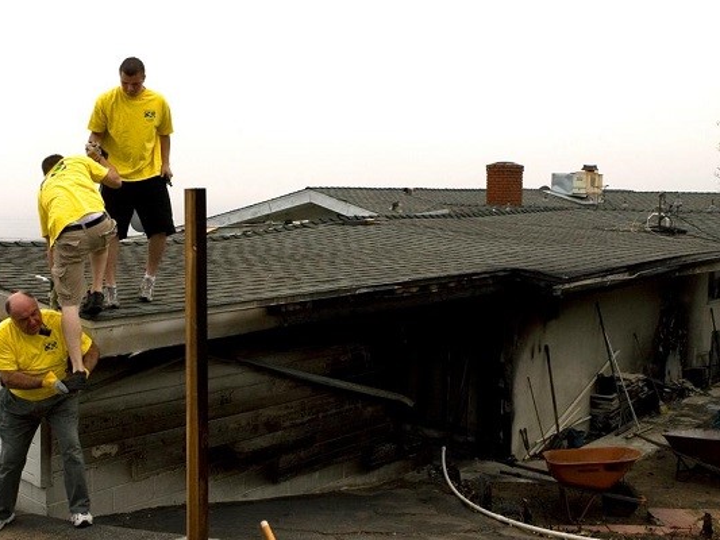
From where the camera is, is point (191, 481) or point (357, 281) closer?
point (191, 481)

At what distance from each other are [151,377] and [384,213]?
35.2 ft

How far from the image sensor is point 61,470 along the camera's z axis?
6.73 metres

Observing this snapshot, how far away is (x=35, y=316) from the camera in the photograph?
5.48m

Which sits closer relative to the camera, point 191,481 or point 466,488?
point 191,481

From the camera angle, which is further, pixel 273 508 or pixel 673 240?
pixel 673 240

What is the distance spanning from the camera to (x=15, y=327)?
18.3 feet

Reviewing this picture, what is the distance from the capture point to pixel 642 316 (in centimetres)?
1417

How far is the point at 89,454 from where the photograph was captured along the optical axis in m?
6.90

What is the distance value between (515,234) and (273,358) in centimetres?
737

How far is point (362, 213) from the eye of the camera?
17992mm

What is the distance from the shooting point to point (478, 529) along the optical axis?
7514 millimetres

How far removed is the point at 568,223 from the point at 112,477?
1330cm

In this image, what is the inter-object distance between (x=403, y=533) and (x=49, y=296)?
340 cm

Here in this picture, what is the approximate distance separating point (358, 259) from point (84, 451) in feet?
13.2

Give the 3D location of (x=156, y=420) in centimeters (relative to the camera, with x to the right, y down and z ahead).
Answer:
(-174, 129, 733)

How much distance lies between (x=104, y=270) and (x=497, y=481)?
215 inches

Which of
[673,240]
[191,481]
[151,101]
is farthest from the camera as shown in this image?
[673,240]

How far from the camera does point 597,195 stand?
1097 inches

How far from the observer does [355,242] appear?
11526 millimetres

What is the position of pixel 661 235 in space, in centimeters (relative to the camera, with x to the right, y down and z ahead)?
(552, -63, 1596)

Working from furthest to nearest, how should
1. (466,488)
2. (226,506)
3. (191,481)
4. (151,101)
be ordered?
(466,488)
(226,506)
(151,101)
(191,481)

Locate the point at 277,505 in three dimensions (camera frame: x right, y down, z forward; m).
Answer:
(-0.77, 2.19, 7.98)
